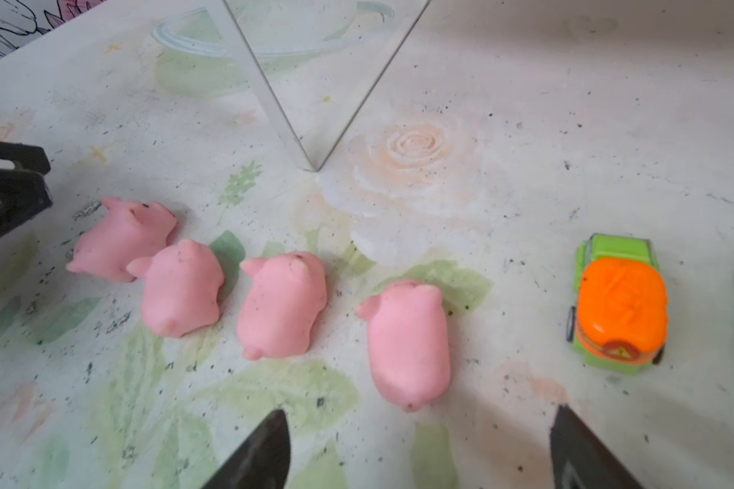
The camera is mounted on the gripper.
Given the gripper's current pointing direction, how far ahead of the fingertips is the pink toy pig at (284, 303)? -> 2.3 inches.
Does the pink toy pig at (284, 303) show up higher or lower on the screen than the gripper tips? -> Higher.
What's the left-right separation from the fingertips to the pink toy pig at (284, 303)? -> Left 2.1 inches.
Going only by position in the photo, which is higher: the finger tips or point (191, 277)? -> Point (191, 277).
